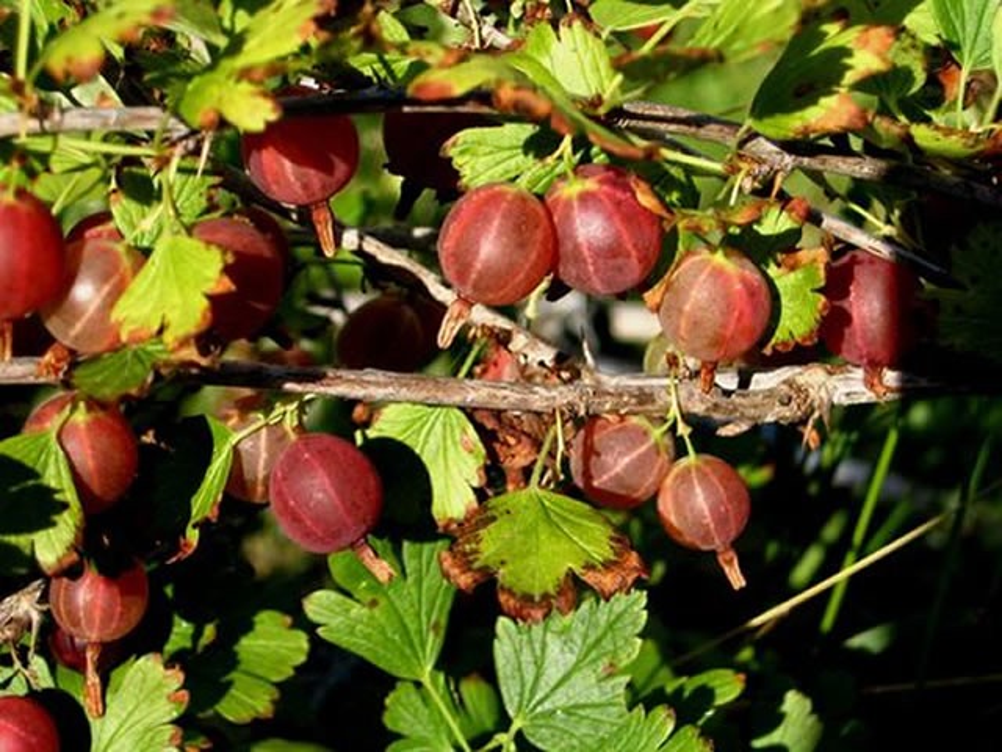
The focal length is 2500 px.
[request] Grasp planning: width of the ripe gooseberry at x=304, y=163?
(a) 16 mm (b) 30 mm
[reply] (a) 16 mm
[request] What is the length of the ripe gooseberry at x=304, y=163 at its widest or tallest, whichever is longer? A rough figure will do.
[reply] 24 mm
